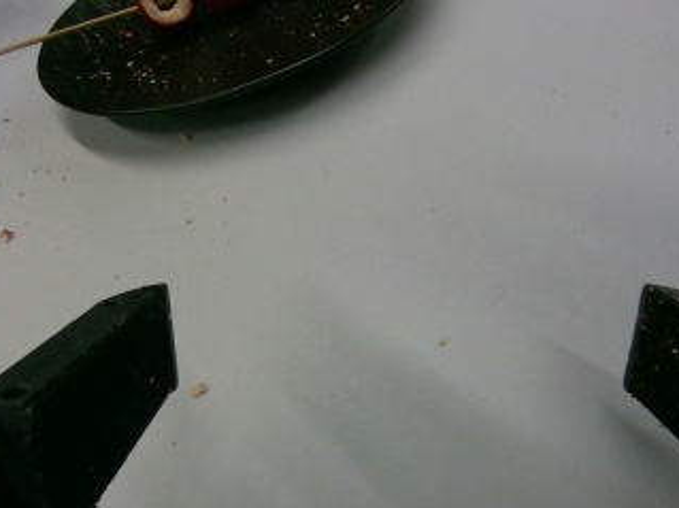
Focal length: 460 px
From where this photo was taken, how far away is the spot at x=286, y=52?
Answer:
Close to 20.2 centimetres.
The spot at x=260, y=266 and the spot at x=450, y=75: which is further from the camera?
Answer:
Probably the spot at x=450, y=75.
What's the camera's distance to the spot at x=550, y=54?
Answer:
Depth: 18.2 centimetres.
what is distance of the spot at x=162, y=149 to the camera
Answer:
About 20.7 centimetres from the camera.
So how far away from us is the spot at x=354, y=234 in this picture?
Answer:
Close to 15.2 centimetres.
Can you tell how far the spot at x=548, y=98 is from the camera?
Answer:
The camera is 16.8 centimetres from the spot at x=548, y=98.
